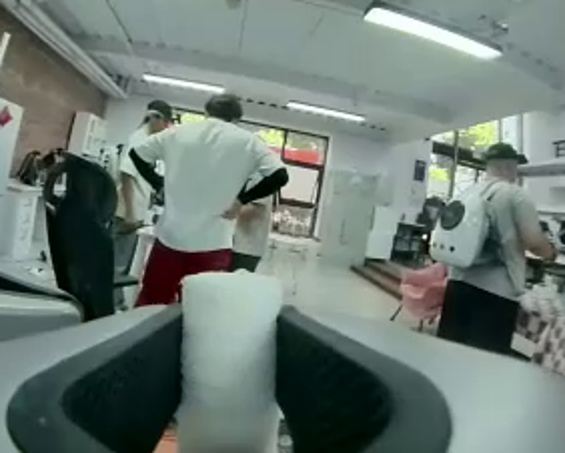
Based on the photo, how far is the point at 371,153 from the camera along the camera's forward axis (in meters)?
5.47

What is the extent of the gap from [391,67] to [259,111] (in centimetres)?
243.7

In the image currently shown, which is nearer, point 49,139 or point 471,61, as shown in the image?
point 471,61

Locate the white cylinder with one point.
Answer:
(231, 405)

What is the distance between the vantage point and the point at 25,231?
2.55m

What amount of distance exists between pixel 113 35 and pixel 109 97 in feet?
5.05

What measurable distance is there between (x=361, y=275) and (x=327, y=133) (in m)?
2.56

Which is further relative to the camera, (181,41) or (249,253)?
(181,41)

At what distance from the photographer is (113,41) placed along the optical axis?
319.9 cm

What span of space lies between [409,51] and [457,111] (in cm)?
193.8

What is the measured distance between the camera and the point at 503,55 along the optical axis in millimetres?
2261

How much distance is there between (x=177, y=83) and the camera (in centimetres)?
382.0

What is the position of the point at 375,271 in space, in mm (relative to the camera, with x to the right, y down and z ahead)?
(1622, 804, 5404)

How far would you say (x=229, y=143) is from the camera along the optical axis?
4.313 ft

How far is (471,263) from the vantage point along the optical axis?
1506 mm

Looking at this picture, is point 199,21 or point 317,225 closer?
point 199,21

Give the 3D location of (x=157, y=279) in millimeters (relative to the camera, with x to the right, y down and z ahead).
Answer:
(-597, 275, 1411)

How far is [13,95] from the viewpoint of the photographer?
2326mm
